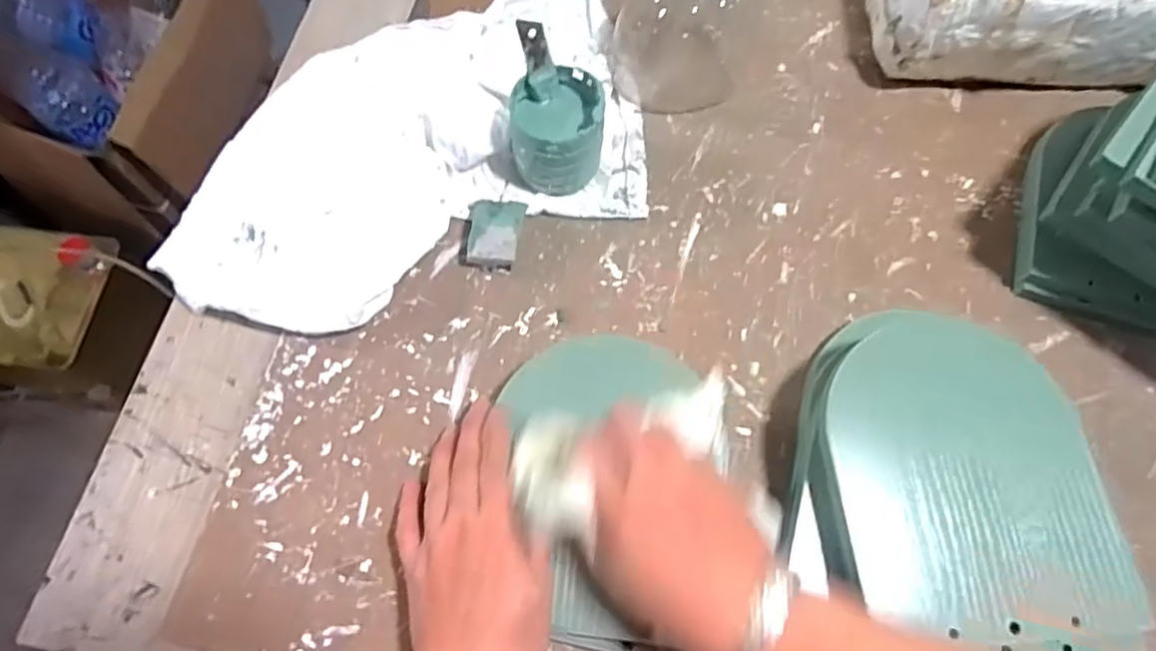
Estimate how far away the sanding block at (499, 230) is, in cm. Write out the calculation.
Edges: (499, 201), (488, 268)
Actual size ~ 4.7 cm
Size in pixels = sqrt((499 - 488)**2 + (268 - 201)**2) = 68 px
Focal length ~ 640 px
Depth = focal length * actual size / size in pixels = 640 * 4.7 / 68 = 44.2 cm
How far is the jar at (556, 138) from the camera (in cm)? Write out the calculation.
Edges: (557, 65), (557, 196)
Actual size ~ 9.1 cm
Size in pixels = 196 - 65 = 131 px
Depth = focal length * actual size / size in pixels = 640 * 9.1 / 131 = 44.5 cm
